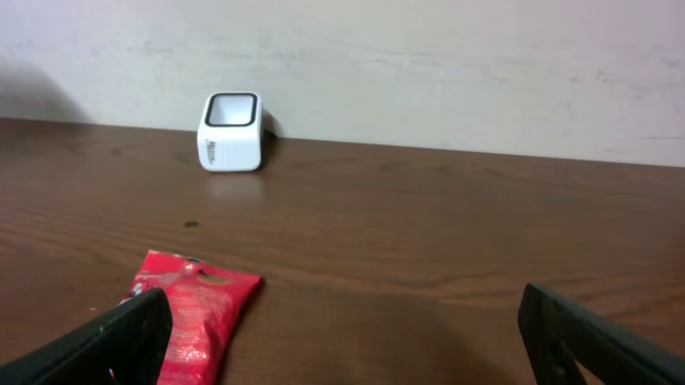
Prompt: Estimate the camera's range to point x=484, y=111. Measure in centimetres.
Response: It's about 55.7 cm away.

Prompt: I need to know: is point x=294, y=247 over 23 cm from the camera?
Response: Yes.

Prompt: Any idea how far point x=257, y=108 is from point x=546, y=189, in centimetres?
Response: I'd say 43.0 cm.

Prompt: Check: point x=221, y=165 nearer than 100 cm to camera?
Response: Yes.

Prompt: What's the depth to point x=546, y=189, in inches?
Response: It's 19.0 in away.

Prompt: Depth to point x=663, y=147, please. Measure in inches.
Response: Point x=663, y=147 sits about 21.8 in away.

